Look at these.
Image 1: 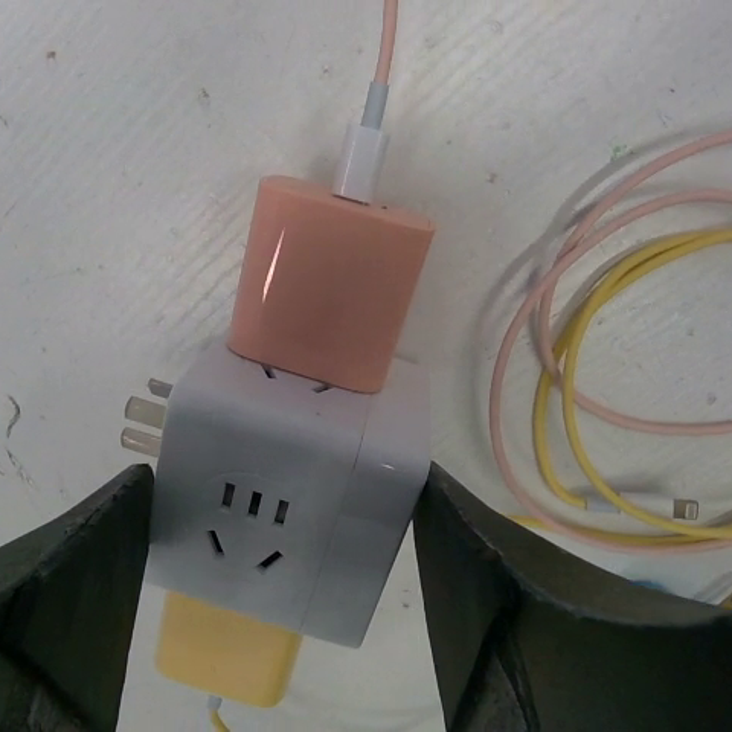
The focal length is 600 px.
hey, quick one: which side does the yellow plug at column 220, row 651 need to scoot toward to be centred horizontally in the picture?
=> right
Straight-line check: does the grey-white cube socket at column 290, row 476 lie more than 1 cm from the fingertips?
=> Yes
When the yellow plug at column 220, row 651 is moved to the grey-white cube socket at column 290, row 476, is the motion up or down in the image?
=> up
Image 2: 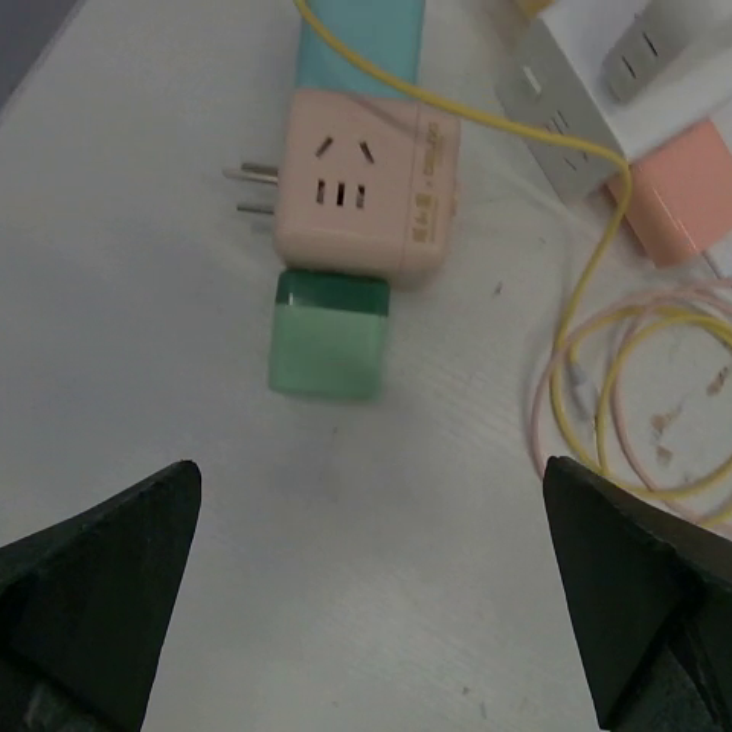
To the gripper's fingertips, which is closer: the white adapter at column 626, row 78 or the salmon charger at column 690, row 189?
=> white adapter
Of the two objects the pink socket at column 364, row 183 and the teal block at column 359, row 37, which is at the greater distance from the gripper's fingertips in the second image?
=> teal block
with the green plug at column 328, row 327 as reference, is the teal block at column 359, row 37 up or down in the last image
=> up
